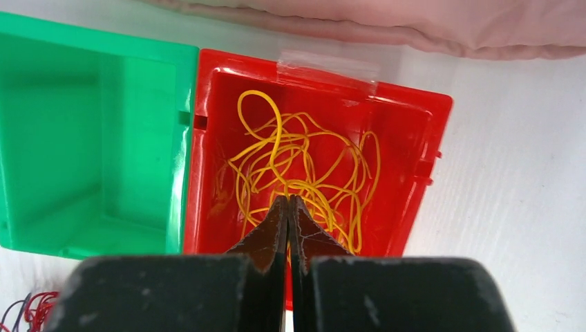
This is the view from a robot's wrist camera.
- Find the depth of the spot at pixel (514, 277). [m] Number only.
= 0.234
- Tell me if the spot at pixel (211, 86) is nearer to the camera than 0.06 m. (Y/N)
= N
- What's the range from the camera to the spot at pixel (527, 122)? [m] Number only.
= 0.202
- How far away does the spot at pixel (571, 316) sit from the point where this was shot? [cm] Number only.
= 23.7
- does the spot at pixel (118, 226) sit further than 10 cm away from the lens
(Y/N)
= Y
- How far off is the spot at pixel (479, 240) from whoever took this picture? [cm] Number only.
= 22.9
